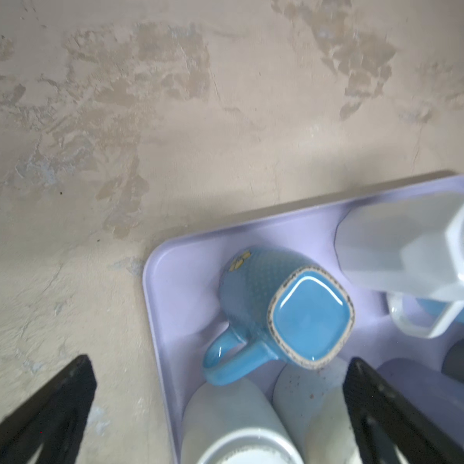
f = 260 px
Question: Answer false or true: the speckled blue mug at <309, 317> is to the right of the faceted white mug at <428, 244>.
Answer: false

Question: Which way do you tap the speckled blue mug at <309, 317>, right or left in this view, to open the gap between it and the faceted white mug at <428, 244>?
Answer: left

